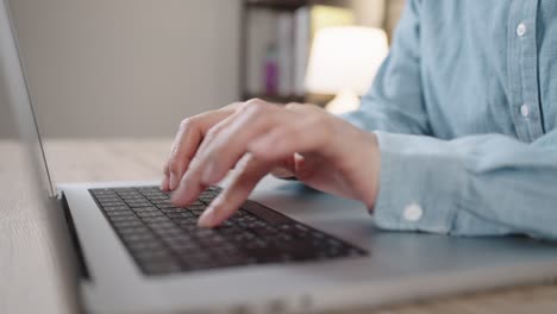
Judging by the image, how wide do you think the shirt cuff is? In mm, please.

About 84 mm.

